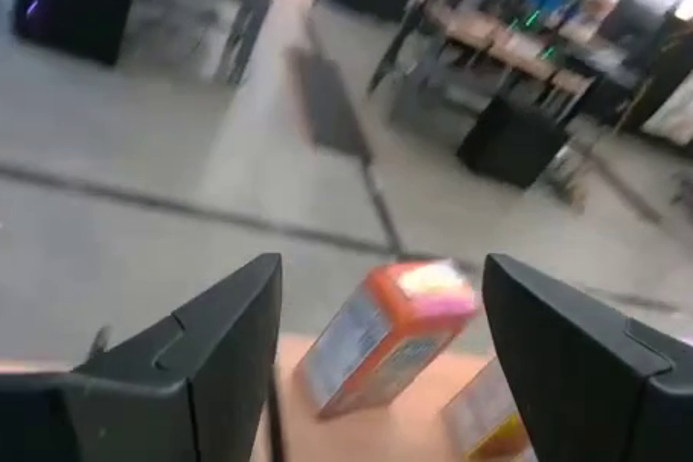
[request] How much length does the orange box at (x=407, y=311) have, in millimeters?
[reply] Probably 136 millimeters.
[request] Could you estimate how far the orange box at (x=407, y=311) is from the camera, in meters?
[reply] The depth is 0.29 meters.
